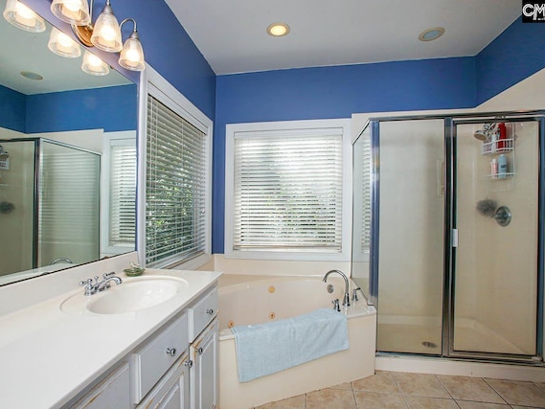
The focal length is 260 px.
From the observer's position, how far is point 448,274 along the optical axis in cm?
226

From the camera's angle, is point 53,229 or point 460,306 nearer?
point 53,229

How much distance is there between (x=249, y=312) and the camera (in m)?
2.33

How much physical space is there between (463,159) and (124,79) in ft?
8.53

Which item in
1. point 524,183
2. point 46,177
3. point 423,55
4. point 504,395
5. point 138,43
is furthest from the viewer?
point 423,55

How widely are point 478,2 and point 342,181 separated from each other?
161 centimetres

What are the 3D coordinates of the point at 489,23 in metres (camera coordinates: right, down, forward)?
(1.71, -1.43, 2.16)

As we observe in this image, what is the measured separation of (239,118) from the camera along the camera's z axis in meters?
2.82

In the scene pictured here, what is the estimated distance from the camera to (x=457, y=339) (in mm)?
2140

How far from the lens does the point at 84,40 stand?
1.15 m

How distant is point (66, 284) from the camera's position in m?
1.07

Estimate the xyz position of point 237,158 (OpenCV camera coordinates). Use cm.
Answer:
(-39, -50, 283)

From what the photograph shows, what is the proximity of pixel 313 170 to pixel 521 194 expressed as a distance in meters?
1.67

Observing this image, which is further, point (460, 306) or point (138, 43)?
point (460, 306)

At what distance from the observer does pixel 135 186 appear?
59.4 inches

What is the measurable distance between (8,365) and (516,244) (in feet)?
10.0

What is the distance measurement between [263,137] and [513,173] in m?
2.17

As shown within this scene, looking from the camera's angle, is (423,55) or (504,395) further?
(423,55)

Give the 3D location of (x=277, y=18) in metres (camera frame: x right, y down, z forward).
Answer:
(0.03, -1.44, 2.03)

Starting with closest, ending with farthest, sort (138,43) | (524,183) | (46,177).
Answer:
(46,177), (138,43), (524,183)

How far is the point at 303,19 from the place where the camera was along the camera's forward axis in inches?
80.6

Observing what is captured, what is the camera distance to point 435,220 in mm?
2472

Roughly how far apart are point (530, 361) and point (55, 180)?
316 cm
